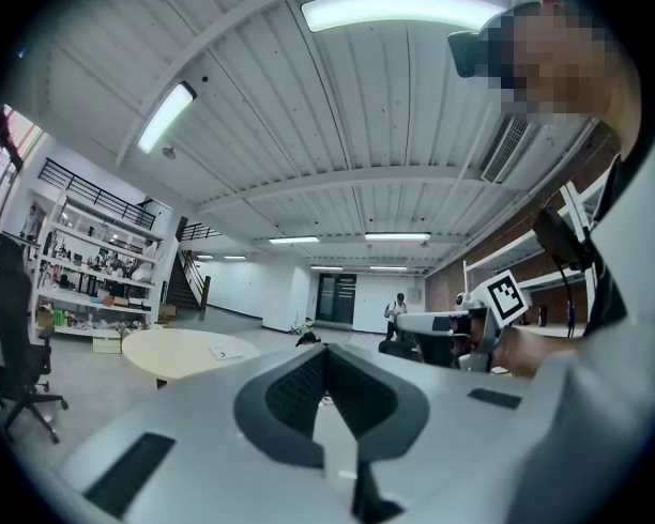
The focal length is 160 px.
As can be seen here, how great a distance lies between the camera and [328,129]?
144.1cm

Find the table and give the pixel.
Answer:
(185, 354)

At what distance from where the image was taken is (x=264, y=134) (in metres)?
1.494

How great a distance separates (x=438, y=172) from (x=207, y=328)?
5376 millimetres

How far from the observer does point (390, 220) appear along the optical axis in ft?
10.197

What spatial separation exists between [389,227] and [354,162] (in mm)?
1881

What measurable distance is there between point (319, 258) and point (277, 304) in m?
2.247

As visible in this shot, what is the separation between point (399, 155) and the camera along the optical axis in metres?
1.638

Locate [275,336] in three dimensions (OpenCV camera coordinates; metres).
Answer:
(-1.604, 2.300, 4.578)

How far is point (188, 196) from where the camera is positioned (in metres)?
2.644

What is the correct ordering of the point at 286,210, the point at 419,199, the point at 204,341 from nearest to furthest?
the point at 204,341
the point at 419,199
the point at 286,210

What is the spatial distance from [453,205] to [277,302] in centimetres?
537.1

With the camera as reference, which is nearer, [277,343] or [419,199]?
[419,199]

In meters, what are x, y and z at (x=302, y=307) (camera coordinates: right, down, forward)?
(-0.917, 1.660, 5.692)

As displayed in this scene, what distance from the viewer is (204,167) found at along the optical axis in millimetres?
1892

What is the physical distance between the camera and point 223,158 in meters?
1.809

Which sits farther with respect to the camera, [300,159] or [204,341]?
[300,159]

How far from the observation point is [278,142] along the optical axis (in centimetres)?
160.9
